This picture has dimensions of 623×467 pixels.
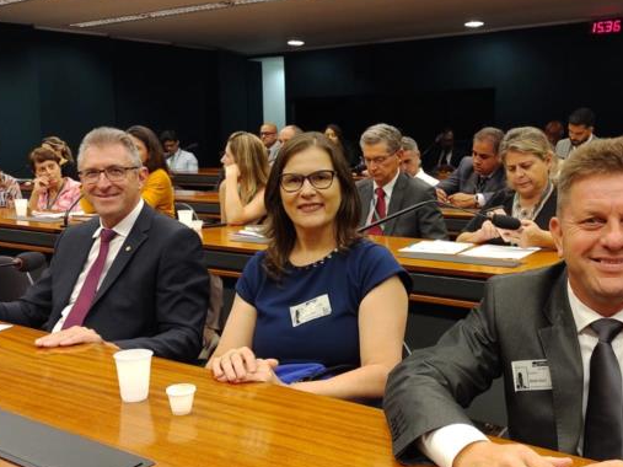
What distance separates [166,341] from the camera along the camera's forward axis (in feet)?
7.29

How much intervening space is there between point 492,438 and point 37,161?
4.81 meters

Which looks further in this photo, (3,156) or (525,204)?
(3,156)

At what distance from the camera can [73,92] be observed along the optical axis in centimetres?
1111

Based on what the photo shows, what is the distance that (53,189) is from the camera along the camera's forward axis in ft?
18.3

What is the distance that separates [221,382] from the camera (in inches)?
65.4

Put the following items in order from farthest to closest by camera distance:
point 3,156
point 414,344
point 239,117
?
point 239,117 → point 3,156 → point 414,344

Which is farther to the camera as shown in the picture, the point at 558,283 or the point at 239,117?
the point at 239,117

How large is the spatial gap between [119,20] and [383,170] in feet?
22.6

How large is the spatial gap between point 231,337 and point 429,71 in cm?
996

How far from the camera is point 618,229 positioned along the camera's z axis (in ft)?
4.27

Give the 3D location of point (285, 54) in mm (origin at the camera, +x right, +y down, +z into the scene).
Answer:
(-455, -3223, 13115)

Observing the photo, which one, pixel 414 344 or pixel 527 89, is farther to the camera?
pixel 527 89

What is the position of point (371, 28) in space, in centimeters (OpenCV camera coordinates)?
(89, -298, 1054)

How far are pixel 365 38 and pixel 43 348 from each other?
33.7ft

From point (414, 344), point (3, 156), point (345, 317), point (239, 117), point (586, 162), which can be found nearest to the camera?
point (586, 162)

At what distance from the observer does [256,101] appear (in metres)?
13.9

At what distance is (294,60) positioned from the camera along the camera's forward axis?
1298cm

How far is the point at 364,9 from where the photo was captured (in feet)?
29.3

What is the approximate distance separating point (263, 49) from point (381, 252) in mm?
11470

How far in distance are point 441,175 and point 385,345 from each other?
25.6ft

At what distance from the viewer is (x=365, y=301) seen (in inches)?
75.1

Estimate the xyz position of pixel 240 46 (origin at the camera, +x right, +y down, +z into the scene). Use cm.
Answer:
(-121, -321, 1253)
